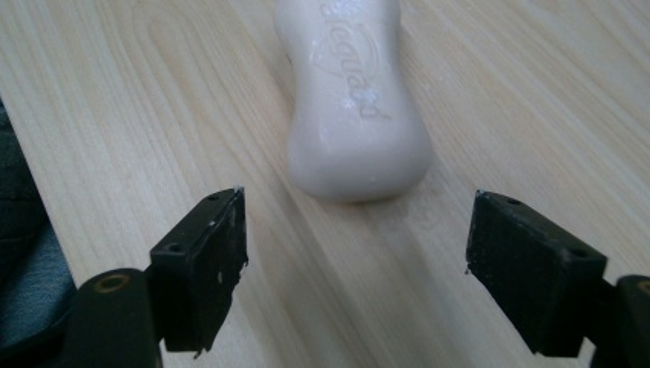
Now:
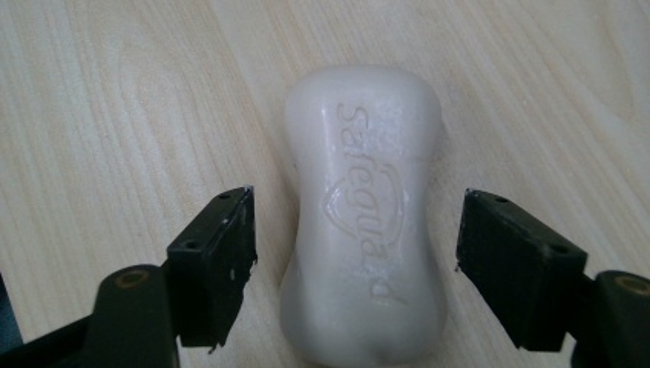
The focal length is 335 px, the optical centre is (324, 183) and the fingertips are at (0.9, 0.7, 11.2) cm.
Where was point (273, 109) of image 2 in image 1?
[266, 37]
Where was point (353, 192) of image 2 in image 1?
[336, 46]
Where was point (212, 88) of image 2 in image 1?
[211, 24]
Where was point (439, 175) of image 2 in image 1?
[409, 70]
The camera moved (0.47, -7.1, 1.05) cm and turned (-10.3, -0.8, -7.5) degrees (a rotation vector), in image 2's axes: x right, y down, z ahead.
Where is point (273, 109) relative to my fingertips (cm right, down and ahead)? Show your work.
In image 1: (266, 37)
Lens distortion: small
With the camera's turn undone = (266, 37) rotated by (10.3, 0.8, 7.5) degrees = (291, -48)
Parallax in y = -48 - 109 = -157 px
Pixels from centre = -48 - 183 = -231 px
Depth = (focal length * move down - pixels from centre * move ahead) / parallax = (335 * (-7.1) - (-231) * 1.05) / (-157) = (-2378.5 - (-242.55)) / (-157) = -2135.95 / (-157) = 13.6 cm
Right of the camera = (x - centre x) * depth / focal length = (273 - 324) * 13.6 / 335 = -2.1 cm
Down from the camera = (y - centre y) * depth / focal length = (109 - 183) * 13.6 / 335 = -3.0 cm
From the fingertips = (right, down, depth) - fingertips = (-2.1, -3.0, 13.6) - (0.9, 0.7, 11.2) = (-3.0, -3.7, 2.4) cm
Would closing now pinch that exact spot? no
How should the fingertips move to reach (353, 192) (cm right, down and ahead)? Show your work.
In image 1: (336, 46)
Lens distortion: small
With the camera's turn undone = (336, 46) rotated by (10.3, 0.8, 7.5) degrees = (366, -27)
Parallax in y = -27 - 192 = -219 px
Pixels from centre = -27 - 183 = -210 px
Depth = (focal length * move down - pixels from centre * move ahead) / parallax = (335 * (-7.1) - (-210) * 1.05) / (-219) = (-2378.5 - (-220.5)) / (-219) = -2158 / (-219) = 9.9 cm
Right of the camera = (x - centre x) * depth / focal length = (353 - 324) * 9.9 / 335 = 0.9 cm
Down from the camera = (y - centre y) * depth / focal length = (192 - 183) * 9.9 / 335 = 0.3 cm
From the fingertips = (right, down, depth) - fingertips = (0.9, 0.3, 9.9) - (0.9, 0.7, 11.2) = (0.0, -0.4, -1.3) cm
Would closing now pinch that exact spot? yes
